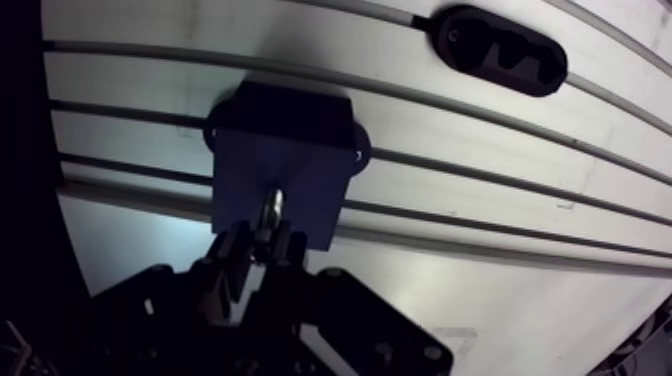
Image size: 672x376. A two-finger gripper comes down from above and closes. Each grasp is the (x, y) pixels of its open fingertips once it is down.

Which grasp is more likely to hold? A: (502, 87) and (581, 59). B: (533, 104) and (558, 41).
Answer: B

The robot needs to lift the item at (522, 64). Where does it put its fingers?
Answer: [[500, 97], [535, 32]]

